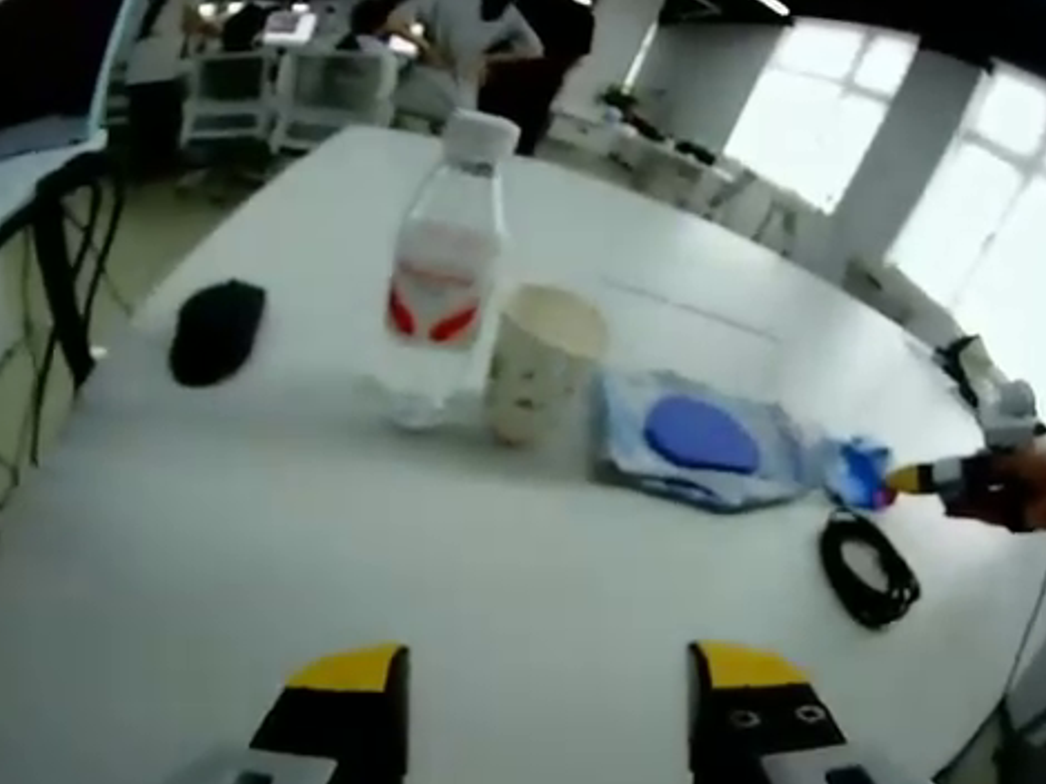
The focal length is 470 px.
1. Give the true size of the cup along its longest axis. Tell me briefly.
95 mm or so.
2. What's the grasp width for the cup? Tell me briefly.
About 54 mm.
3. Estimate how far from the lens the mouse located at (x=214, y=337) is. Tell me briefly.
Looks like 241 mm.
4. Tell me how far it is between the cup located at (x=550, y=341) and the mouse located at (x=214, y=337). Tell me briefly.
Estimated: 214 mm.
